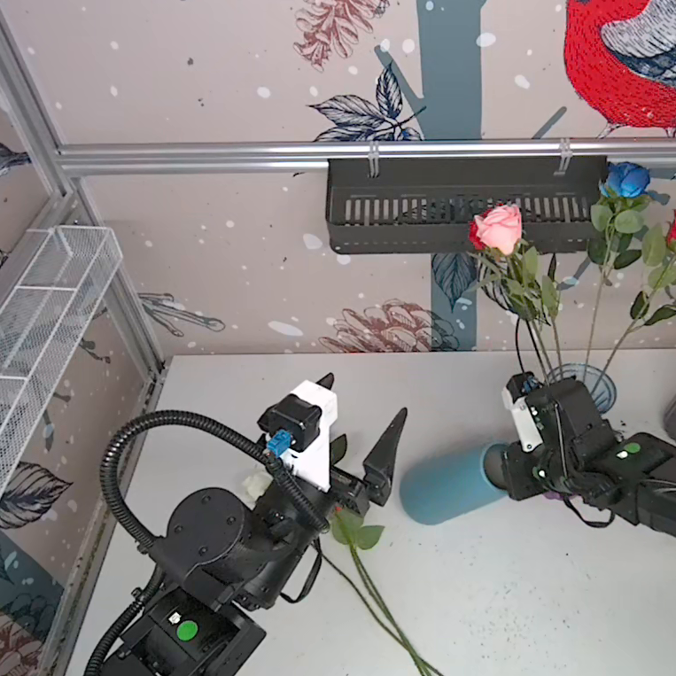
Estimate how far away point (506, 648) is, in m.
0.88
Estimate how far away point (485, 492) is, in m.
0.82
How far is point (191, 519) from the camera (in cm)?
45.8
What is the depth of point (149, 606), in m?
0.52
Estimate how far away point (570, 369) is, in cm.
93.2
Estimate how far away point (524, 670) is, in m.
0.86
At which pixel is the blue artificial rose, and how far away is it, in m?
(615, 246), 0.871 m
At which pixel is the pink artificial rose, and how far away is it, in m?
(514, 277), 0.845 m
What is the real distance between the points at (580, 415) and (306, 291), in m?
0.68
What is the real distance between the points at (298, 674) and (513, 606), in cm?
31.2
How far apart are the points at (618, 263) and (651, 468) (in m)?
0.37
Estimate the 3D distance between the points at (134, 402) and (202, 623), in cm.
87.2
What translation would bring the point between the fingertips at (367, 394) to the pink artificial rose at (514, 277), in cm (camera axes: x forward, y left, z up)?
24.3, -17.0, 16.1
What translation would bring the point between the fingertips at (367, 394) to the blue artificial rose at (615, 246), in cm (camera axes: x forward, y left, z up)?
26.9, -31.0, 20.8
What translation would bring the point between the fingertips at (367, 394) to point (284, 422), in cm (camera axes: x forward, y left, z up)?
-13.3, 4.8, -2.4
